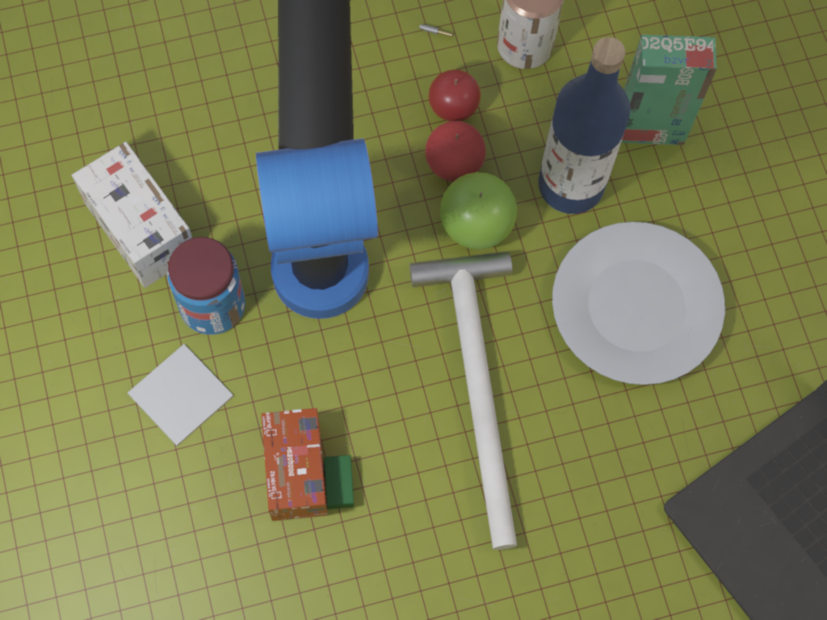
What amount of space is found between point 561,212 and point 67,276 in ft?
1.82

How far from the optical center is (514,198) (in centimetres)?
169.5

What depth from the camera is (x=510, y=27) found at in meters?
1.68

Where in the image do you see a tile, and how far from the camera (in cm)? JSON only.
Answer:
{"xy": [180, 395], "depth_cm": 160.4}

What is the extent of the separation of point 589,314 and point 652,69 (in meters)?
0.28

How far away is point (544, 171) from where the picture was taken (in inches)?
64.84

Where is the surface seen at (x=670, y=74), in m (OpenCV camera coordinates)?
(0.269, -0.246, 1.566)

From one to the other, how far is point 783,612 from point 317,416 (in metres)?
0.52

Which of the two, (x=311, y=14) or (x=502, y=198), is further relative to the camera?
(x=502, y=198)

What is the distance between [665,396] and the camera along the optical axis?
1619mm

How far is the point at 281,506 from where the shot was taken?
4.967 feet

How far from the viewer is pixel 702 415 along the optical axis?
161.3 centimetres

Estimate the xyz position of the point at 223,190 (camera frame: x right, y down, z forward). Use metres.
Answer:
(-0.215, -0.135, 1.691)

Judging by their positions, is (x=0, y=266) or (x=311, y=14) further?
(x=0, y=266)

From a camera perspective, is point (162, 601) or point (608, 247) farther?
point (608, 247)

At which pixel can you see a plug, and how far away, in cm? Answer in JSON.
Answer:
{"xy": [434, 30], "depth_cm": 175.8}

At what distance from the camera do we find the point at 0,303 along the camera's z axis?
5.382ft

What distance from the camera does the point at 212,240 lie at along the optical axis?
1.54 meters

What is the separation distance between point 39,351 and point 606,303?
0.62m
